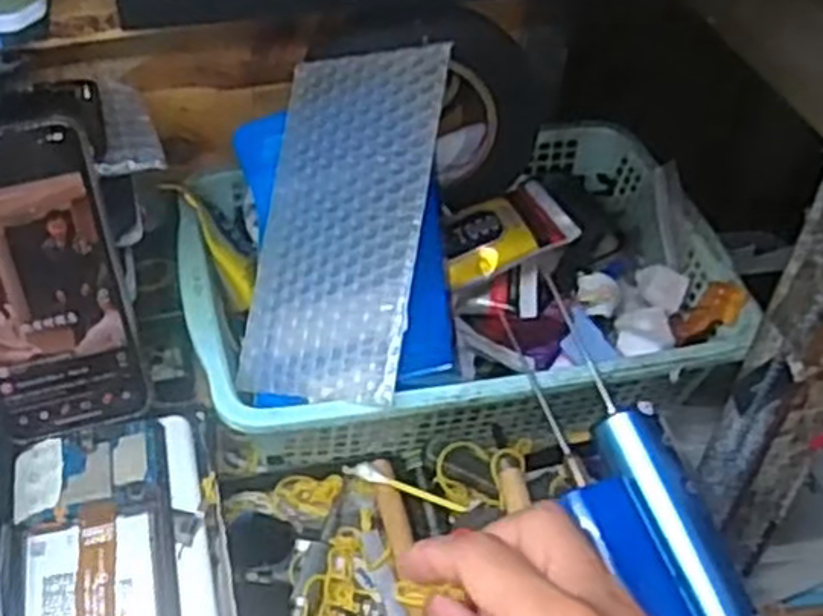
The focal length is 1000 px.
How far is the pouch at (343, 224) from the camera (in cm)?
47.5
